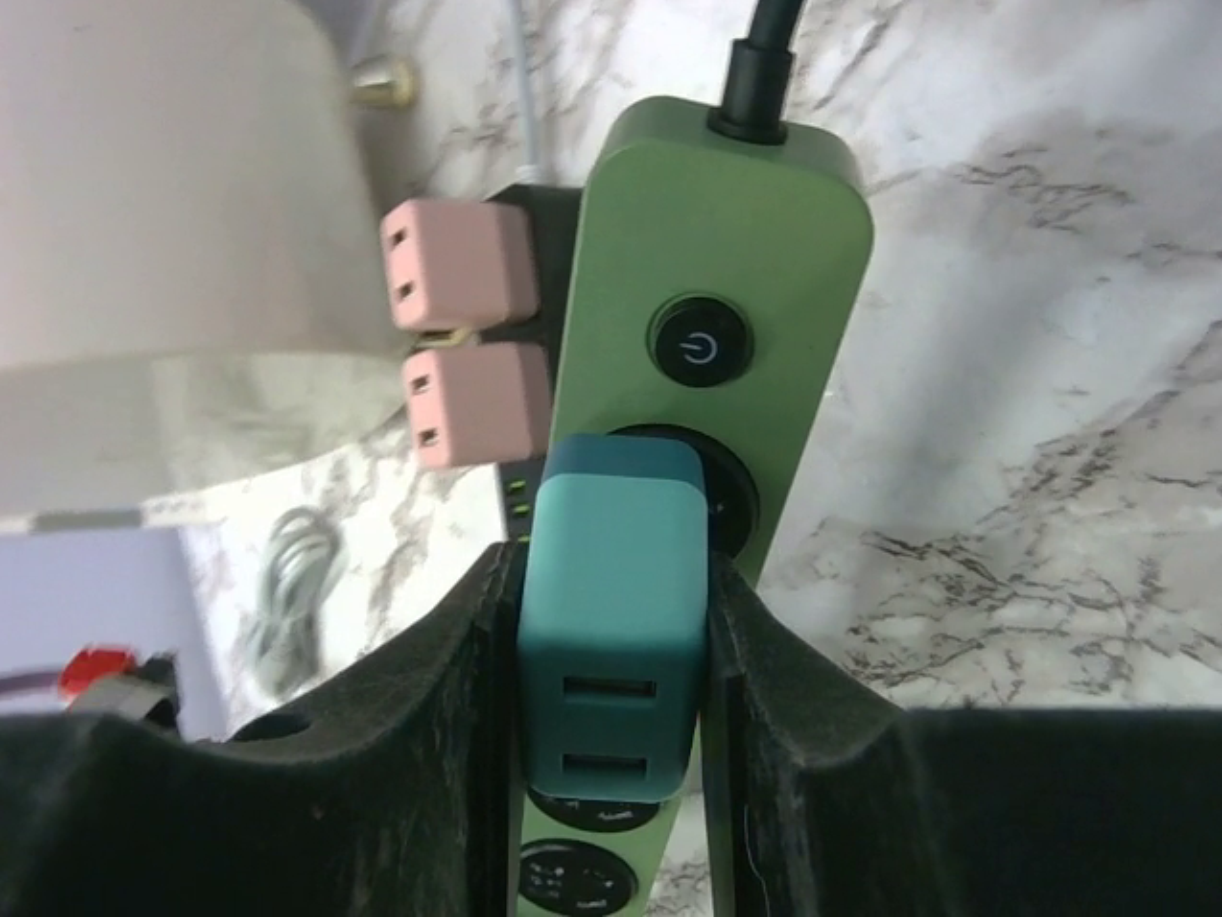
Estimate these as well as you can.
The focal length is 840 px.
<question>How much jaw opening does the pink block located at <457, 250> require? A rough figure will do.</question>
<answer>5 centimetres</answer>
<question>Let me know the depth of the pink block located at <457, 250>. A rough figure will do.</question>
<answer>28 centimetres</answer>
